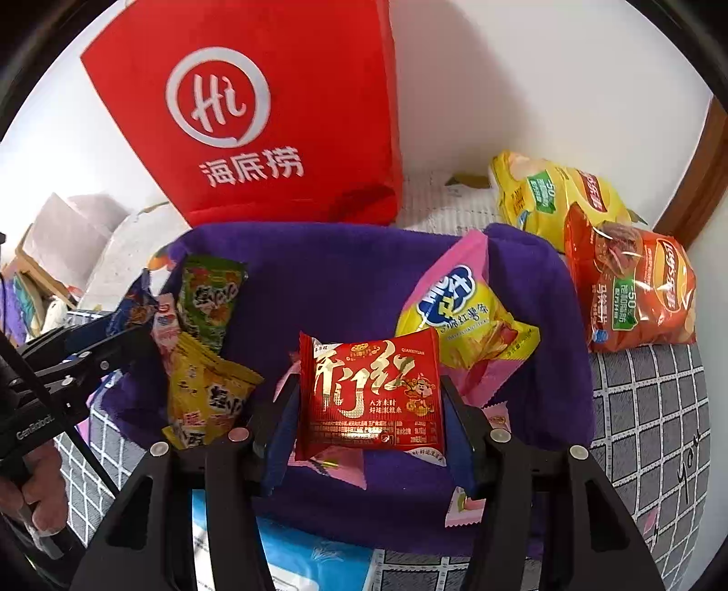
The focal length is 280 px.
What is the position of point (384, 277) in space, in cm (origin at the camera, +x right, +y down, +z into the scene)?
(1.1, -2.5, 21.5)

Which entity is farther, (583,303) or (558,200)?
(558,200)

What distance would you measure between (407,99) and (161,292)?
303mm

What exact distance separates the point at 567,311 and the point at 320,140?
20.3 centimetres

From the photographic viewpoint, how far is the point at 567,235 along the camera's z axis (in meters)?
0.184

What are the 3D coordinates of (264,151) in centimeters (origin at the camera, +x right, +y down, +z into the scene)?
(-7.6, -11.4, 16.8)

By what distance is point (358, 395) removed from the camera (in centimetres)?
9.8

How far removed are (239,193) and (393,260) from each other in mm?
146

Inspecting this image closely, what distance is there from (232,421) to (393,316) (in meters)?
0.135

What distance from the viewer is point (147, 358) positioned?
18.1cm

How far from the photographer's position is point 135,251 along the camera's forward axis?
297 millimetres

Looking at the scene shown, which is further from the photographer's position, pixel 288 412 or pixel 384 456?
pixel 384 456

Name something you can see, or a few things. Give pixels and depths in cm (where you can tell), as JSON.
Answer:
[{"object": "grey checked cloth", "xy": [645, 409]}, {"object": "blue pack", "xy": [314, 559]}, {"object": "red snack packet", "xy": [371, 395], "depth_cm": 9.8}, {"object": "yellow chip bag", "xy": [554, 195], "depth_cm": 19.3}, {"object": "green packet", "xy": [209, 291], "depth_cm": 18.9}, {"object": "tall red paper bag", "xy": [272, 113], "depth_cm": 14.0}]

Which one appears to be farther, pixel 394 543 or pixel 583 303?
pixel 583 303

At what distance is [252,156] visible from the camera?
172 mm

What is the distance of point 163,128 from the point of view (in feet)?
0.450

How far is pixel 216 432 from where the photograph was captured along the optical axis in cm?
14.4

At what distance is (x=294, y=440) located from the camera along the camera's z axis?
87 millimetres
